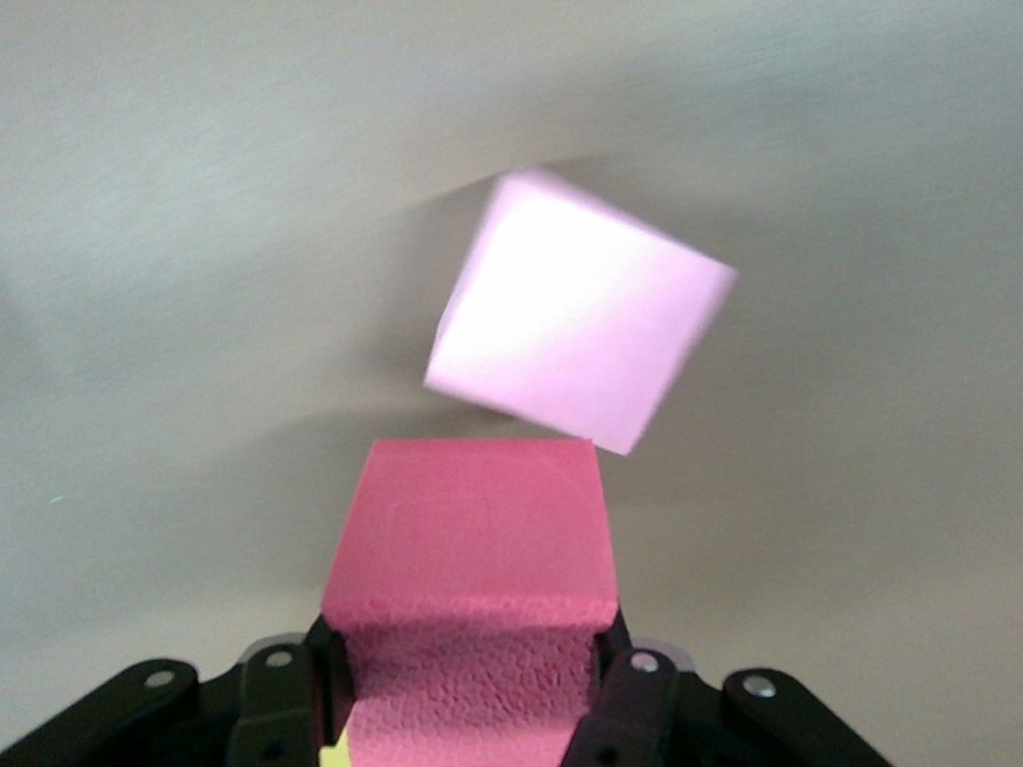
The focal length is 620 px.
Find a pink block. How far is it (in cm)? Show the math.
Pixel: (577, 312)
Opposite edges: (464, 271), (683, 360)
Size in pixels = sqrt((683 - 464)^2 + (360 - 271)^2) = 236 px
True size ≈ 6.4 cm
Depth = focal length * true size / size in pixels = 620 * 6.4 / 236 = 16.8 cm
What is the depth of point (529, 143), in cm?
20.5
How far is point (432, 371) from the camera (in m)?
0.168
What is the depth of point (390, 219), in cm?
21.1
